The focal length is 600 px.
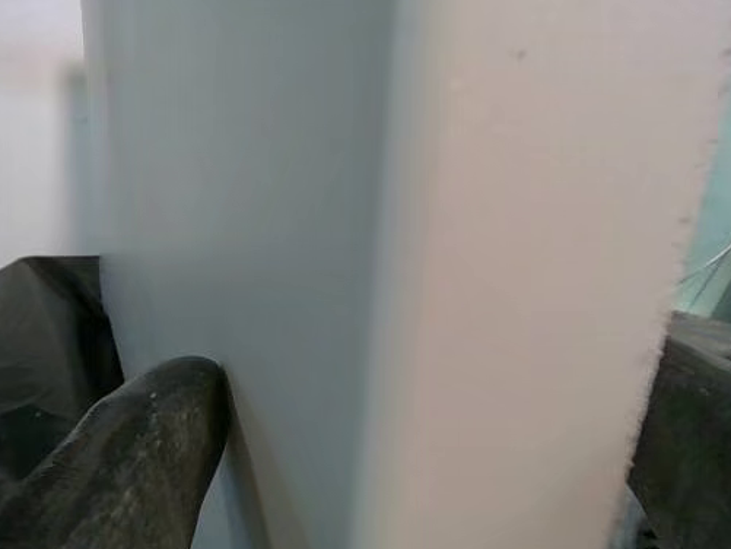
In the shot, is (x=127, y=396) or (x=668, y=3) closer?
(x=668, y=3)

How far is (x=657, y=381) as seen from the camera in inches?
3.16

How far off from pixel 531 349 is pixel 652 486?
0.03 m

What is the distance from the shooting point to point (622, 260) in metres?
0.06

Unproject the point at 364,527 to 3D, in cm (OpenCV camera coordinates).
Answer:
(0.0, 2.8, 6.4)

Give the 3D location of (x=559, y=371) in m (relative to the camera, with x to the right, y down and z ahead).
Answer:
(0.021, 0.011, 0.065)

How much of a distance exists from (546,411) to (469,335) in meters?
0.01

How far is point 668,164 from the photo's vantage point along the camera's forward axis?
6.2 centimetres

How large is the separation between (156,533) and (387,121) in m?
0.06

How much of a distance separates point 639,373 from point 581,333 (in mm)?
11

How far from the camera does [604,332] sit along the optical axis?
65 millimetres

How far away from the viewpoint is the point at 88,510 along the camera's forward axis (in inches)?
2.32

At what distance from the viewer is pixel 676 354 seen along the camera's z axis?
0.271ft

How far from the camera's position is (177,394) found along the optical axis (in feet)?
0.27

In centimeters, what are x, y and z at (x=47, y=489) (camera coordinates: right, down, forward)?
(-3.3, 2.3, 6.0)

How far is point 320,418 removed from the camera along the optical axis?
0.226ft

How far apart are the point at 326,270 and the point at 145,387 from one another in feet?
0.12

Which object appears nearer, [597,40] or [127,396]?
[597,40]

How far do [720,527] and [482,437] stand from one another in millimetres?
32

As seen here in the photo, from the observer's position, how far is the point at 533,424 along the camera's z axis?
0.218ft
